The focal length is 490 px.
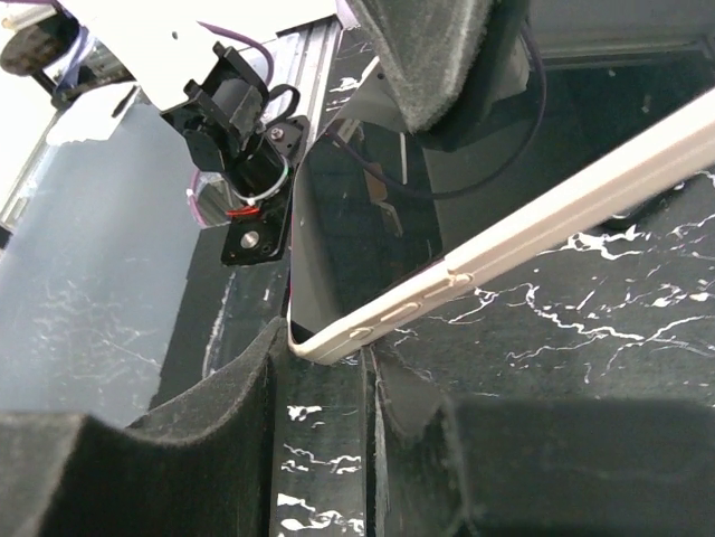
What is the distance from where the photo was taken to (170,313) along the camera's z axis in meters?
0.48

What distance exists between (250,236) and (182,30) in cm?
19.3

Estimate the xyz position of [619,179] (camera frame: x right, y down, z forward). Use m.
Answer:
(0.034, -0.012, 0.063)

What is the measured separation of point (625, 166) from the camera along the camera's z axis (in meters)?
0.06

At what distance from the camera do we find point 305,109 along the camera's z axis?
58.4 cm

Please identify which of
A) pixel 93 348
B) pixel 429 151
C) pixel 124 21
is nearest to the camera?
pixel 429 151

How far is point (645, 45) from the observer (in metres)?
0.06

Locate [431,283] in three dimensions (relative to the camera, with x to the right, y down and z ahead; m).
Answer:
(0.013, 0.003, 0.088)

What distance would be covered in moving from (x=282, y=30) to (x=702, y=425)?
74.6 cm

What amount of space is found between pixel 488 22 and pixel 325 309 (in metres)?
0.07

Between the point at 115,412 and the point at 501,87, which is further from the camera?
the point at 115,412

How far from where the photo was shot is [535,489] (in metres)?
0.03

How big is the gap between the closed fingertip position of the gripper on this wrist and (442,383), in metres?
0.21

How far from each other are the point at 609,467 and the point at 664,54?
0.179 ft

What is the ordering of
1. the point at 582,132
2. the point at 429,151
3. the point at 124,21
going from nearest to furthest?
the point at 582,132 → the point at 429,151 → the point at 124,21

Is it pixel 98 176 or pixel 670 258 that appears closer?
pixel 670 258

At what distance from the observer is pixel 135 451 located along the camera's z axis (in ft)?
0.14

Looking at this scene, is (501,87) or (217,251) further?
(217,251)

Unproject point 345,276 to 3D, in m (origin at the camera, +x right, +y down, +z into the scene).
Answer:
(-0.003, 0.002, 0.115)

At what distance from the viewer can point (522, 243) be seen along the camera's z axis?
0.08 m

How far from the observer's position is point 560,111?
0.243ft

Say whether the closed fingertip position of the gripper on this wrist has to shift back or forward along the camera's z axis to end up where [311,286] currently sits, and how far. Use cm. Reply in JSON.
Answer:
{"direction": "back", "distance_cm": 1.9}

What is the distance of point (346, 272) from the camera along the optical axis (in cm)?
11.6

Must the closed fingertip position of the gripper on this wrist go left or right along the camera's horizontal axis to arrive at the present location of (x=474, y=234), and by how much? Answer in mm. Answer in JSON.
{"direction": "right", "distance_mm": 30}

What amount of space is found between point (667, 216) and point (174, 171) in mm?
539

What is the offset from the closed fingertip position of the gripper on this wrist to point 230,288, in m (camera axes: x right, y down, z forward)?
(-0.114, 0.000, 0.321)

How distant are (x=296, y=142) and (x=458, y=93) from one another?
18.45 inches
